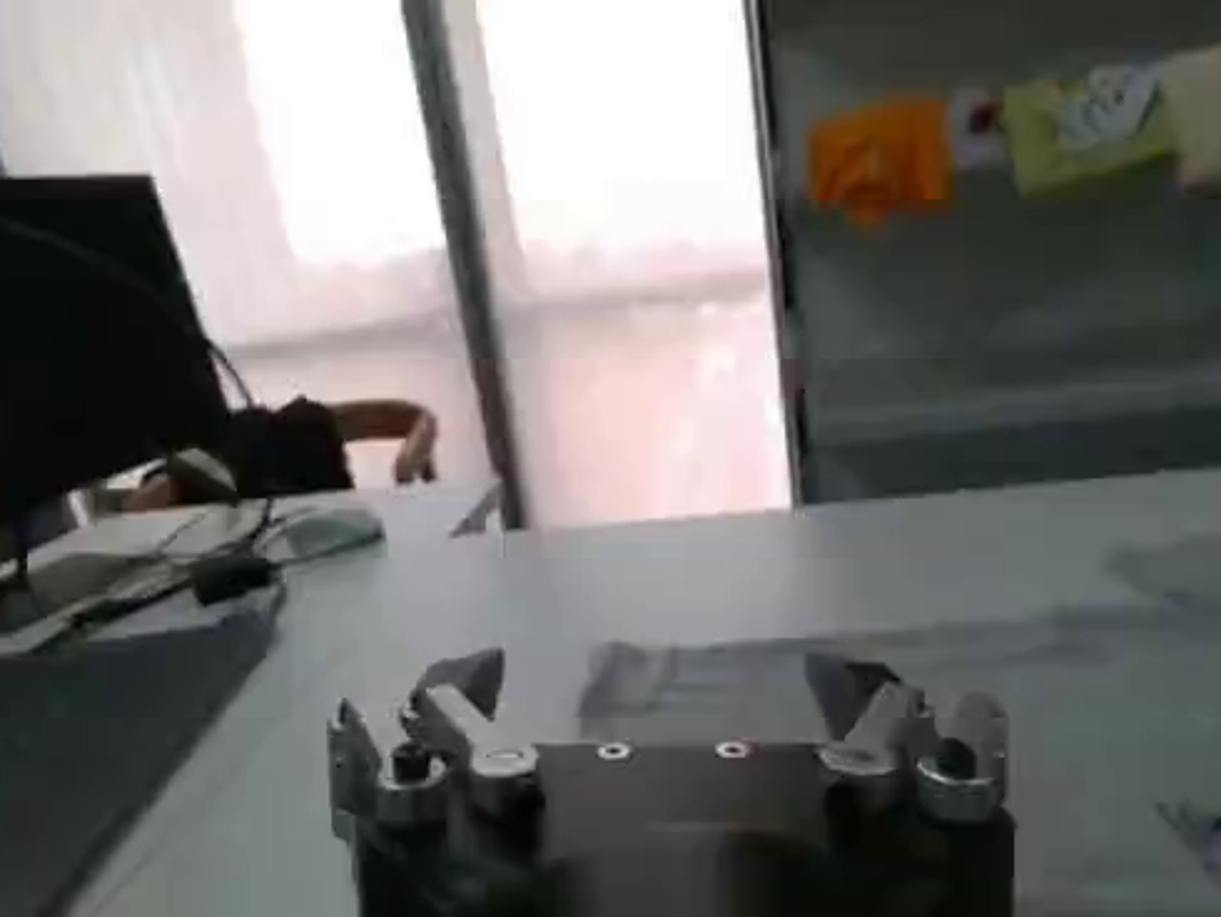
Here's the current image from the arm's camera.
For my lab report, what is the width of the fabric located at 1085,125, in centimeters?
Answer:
12.7 cm, roughly.
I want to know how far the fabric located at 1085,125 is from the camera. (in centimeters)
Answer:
105.9 cm, roughly.
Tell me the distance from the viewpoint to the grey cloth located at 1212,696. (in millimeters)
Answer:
I'd estimate 399 mm.
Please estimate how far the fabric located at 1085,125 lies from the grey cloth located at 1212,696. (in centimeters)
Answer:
92.2 cm or so.
